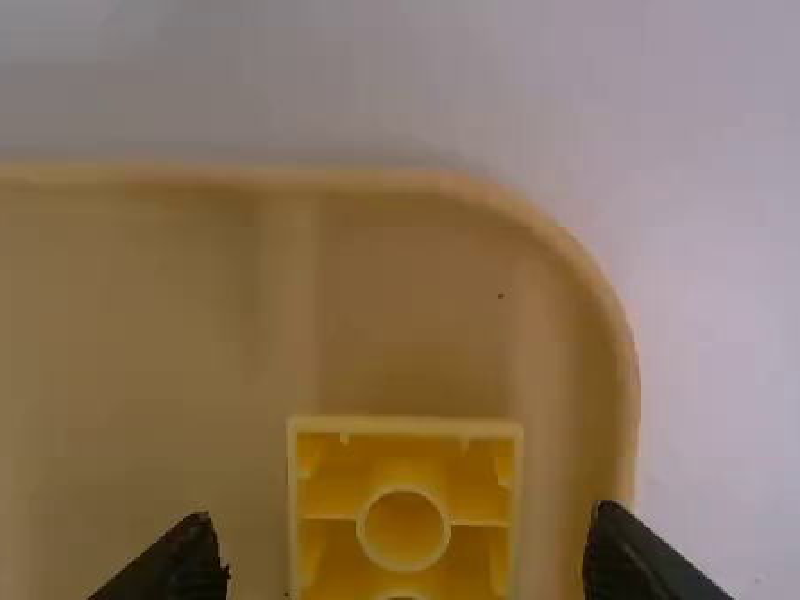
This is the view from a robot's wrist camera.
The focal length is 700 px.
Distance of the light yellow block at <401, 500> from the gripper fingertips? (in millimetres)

Approximately 6mm.

